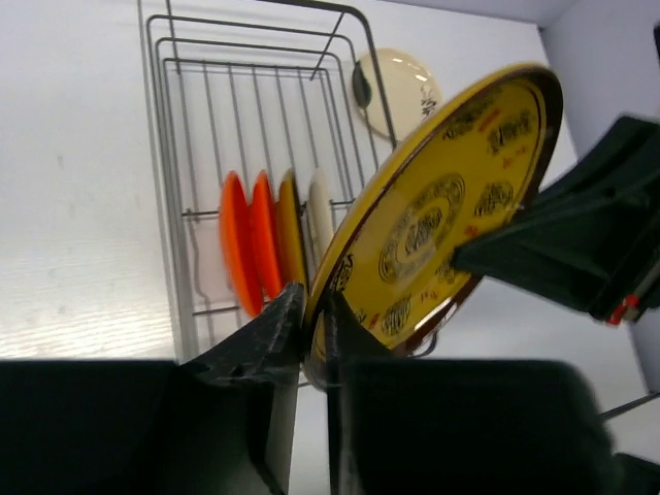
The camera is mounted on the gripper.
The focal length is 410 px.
Question: What's the as-the-crow-flies distance from the orange plate at pixel x=234, y=213 to the rack at pixel x=249, y=97? Measure in m. Round it. Digits only.
Answer: 0.25

Question: The orange plate at pixel x=234, y=213 less wide than 0.045 m? Answer yes or no.
Answer: yes

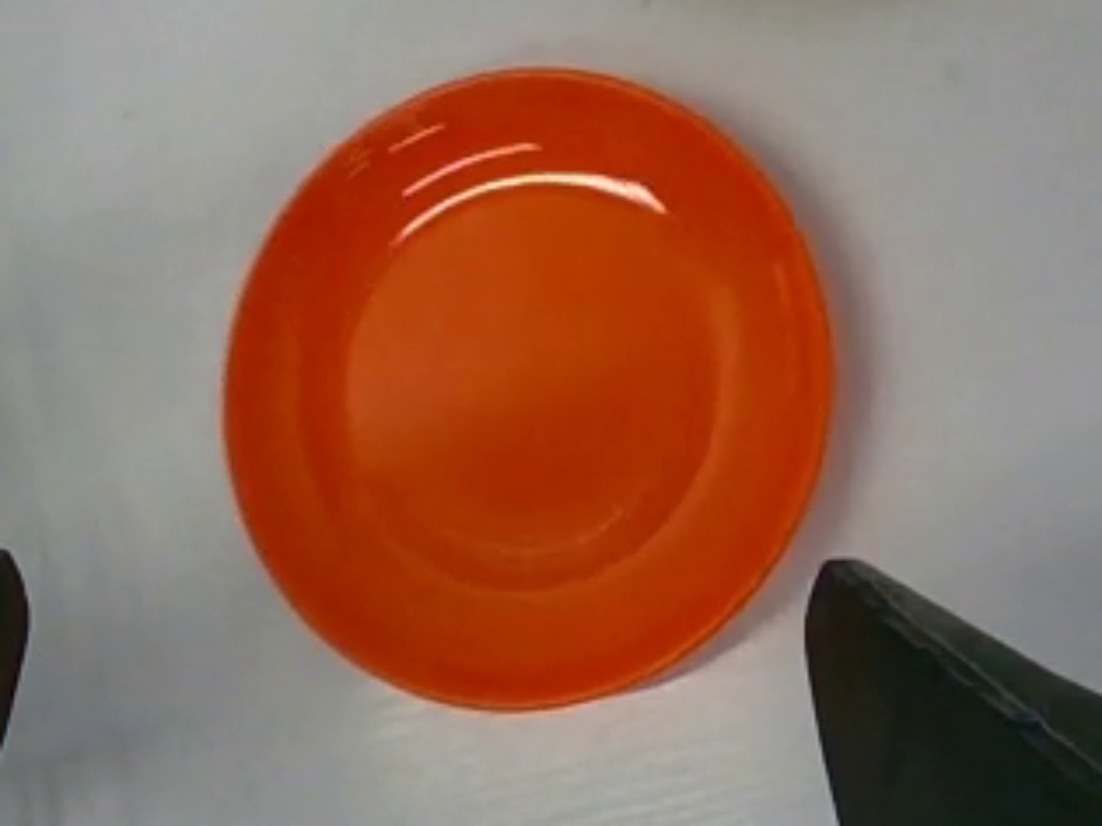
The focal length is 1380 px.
Question: The bright orange round plate less wide than 0.06 m? Answer yes or no.
Answer: no

